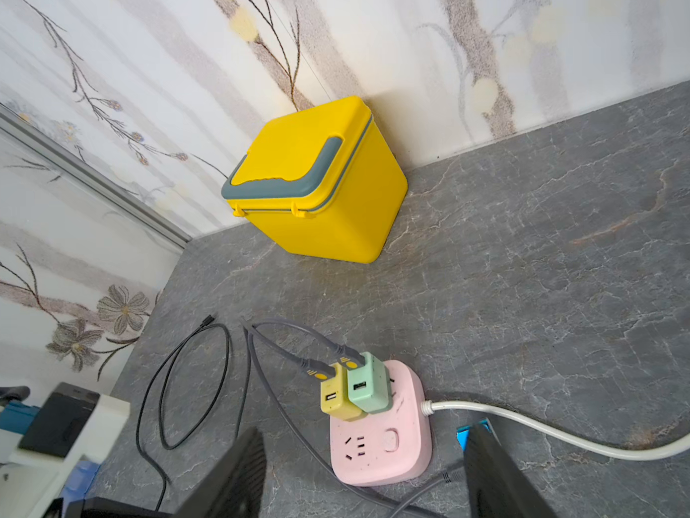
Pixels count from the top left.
1. Side offset from my fingertips to the pink charger adapter seen at 381,447 in centimeters?
right by 2.1
2. What's the distance to the yellow adapter seen at 338,407 from the camera position in centimeters?
30.1
3. Which way is the yellow adapter seen at 338,407 from the gripper, left or right?
left
